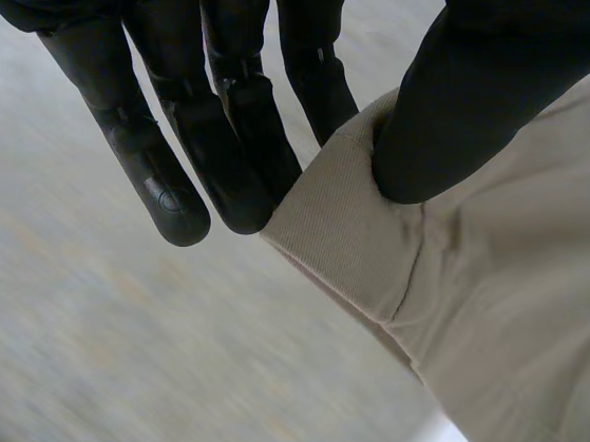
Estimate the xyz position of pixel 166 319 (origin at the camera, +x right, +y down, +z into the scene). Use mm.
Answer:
(-176, 134, 559)

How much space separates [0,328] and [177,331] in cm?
24.2

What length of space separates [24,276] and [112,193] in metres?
0.165

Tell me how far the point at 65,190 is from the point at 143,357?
257 mm

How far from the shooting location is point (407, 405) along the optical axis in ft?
1.799

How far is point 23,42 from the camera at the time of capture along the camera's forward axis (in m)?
0.607

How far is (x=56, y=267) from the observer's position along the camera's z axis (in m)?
0.566

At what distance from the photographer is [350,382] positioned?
1.809 feet

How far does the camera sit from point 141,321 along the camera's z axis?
55.8 centimetres

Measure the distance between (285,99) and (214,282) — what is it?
0.279 metres

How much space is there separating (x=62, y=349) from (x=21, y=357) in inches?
2.21

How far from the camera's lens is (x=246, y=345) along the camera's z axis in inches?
21.89

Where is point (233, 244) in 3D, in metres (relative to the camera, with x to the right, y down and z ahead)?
(-0.085, 0.033, 0.574)

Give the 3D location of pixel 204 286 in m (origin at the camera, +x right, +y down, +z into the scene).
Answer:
(-0.125, 0.090, 0.566)

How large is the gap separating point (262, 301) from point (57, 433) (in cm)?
32.4

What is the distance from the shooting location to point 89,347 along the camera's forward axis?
1.812 ft

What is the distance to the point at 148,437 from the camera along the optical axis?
538 millimetres

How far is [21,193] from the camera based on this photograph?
1.897 ft
